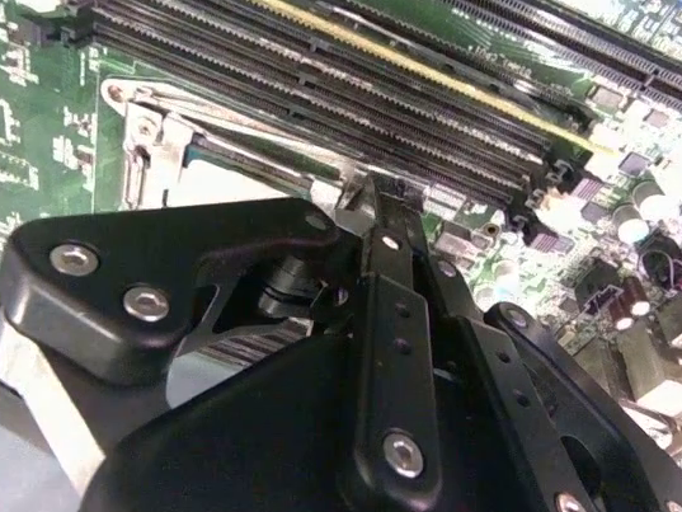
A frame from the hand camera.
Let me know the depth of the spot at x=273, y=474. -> Roughly 6.1 cm.
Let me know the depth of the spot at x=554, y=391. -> Roughly 10.2 cm.
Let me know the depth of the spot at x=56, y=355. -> Roughly 6.9 cm.
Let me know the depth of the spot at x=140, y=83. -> Roughly 15.0 cm.
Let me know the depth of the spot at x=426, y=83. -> Roughly 13.3 cm.
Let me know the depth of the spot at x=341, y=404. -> Roughly 7.6 cm.
